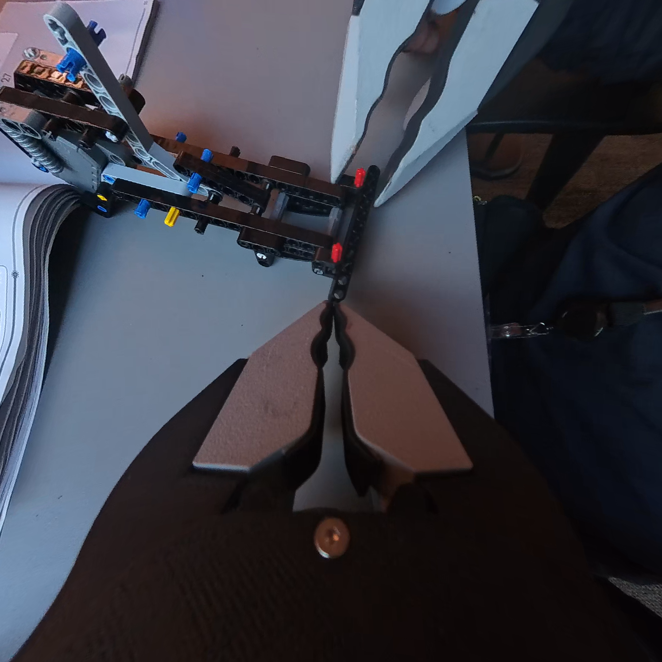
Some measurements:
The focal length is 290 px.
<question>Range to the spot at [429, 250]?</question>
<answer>The depth is 6.8 inches.</answer>
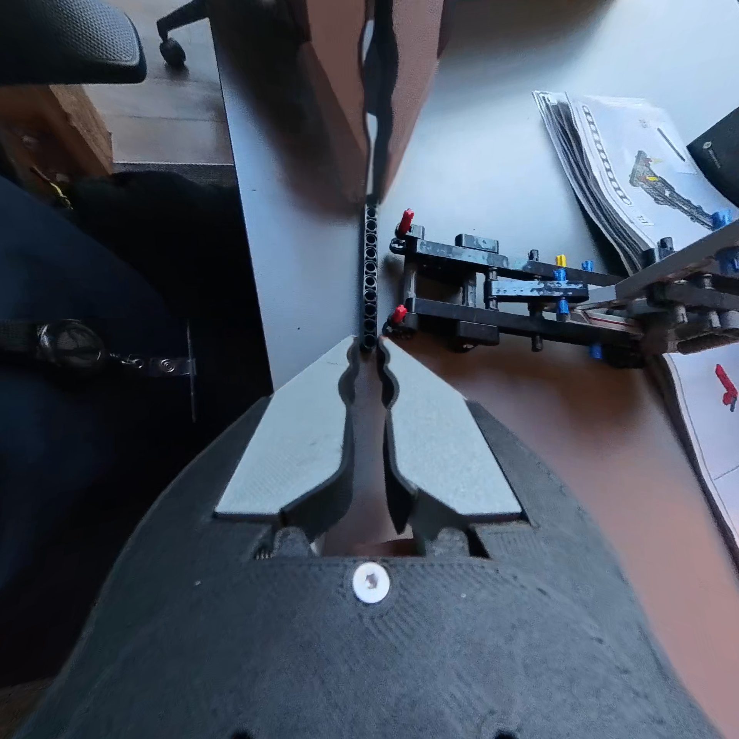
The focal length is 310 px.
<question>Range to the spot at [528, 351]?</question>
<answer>The depth is 7.0 inches.</answer>
